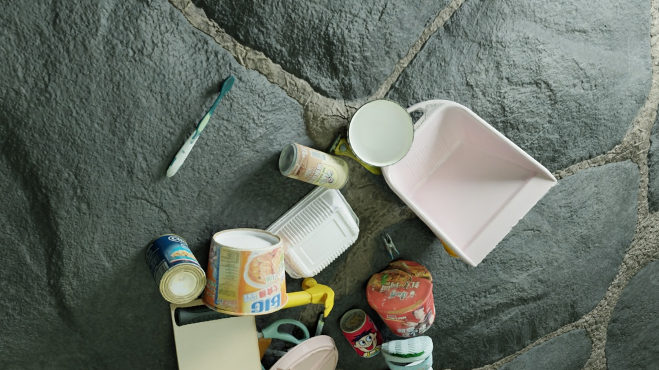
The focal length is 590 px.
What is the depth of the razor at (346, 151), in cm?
108.9
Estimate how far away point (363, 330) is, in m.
1.220
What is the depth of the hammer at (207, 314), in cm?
105.5
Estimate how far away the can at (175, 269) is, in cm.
96.8
